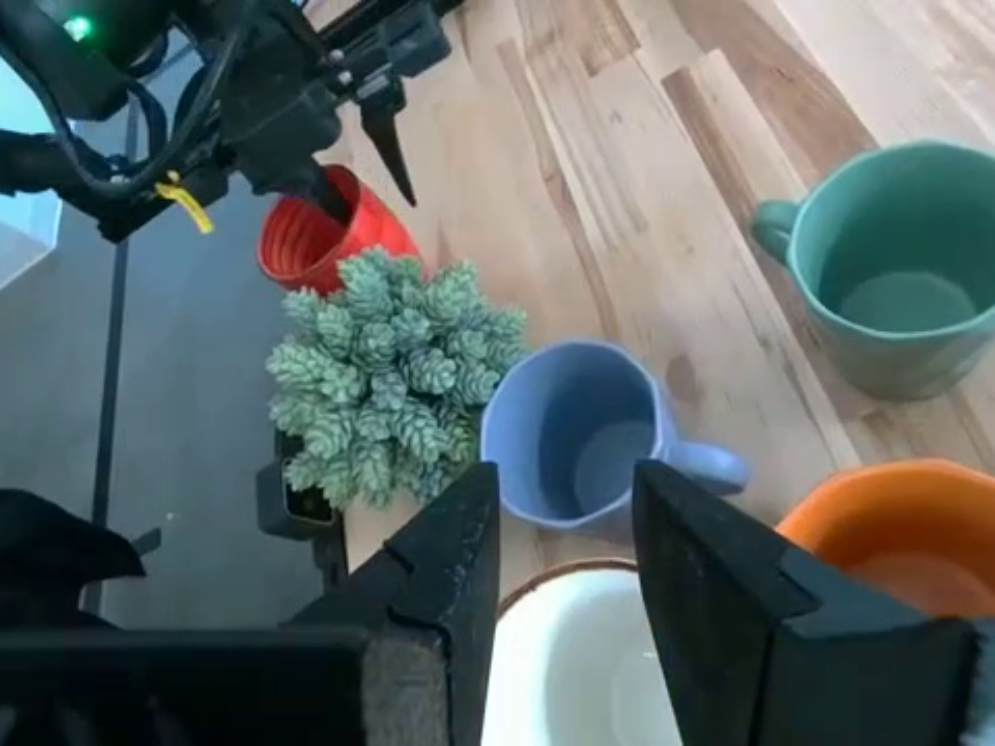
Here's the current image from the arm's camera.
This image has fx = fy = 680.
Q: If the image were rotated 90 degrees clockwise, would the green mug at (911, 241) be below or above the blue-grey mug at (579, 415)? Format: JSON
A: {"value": "below"}
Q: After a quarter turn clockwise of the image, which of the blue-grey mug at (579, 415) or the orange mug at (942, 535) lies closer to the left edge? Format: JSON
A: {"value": "the orange mug"}
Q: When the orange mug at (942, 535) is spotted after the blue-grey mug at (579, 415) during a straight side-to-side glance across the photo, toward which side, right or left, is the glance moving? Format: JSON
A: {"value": "right"}
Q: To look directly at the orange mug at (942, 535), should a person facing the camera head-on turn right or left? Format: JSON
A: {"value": "left"}
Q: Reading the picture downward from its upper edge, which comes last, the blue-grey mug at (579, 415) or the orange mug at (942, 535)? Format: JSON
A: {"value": "the orange mug"}
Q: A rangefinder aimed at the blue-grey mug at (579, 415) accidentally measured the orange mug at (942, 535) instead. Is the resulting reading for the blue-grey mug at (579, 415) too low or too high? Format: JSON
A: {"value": "too low"}
